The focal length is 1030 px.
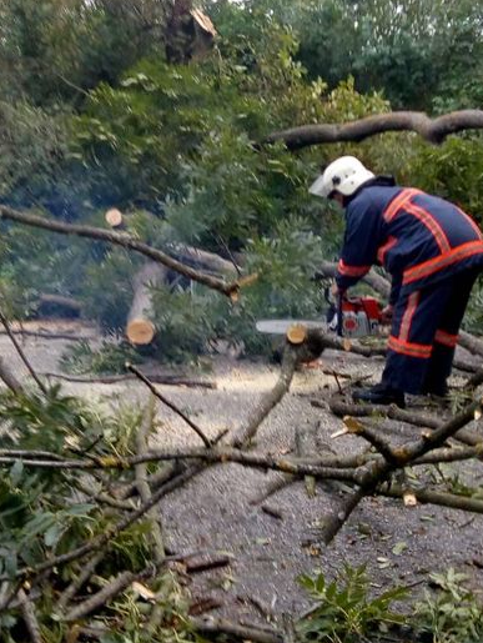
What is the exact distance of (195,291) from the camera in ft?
19.4

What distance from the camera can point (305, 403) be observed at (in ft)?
16.2

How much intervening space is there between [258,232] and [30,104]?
314 centimetres

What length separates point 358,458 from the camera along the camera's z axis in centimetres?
307

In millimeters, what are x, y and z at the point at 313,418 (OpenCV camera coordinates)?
(325, 435, 4675)

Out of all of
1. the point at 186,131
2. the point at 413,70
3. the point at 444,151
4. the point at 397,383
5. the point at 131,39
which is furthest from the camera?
the point at 413,70

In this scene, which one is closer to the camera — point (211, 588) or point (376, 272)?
point (211, 588)

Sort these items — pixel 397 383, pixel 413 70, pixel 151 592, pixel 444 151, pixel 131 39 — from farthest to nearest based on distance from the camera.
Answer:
1. pixel 413 70
2. pixel 131 39
3. pixel 444 151
4. pixel 397 383
5. pixel 151 592

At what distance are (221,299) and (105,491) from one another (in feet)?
9.64

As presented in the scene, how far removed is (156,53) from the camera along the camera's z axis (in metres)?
9.20

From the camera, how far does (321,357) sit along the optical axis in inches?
231

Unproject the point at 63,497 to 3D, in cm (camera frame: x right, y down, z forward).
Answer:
(-48, 47, 280)

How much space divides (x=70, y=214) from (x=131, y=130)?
98 cm

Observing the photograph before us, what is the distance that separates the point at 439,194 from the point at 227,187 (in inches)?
54.4

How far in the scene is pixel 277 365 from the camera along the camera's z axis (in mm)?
6072

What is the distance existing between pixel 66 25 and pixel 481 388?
19.0ft

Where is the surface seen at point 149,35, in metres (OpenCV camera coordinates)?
(-0.85, -2.63, 9.34)

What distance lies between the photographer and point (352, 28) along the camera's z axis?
12.2 meters

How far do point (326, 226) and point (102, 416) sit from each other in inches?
169

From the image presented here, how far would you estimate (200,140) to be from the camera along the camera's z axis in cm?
728

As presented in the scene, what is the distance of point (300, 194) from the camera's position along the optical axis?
285 inches

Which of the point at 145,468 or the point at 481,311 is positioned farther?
the point at 481,311
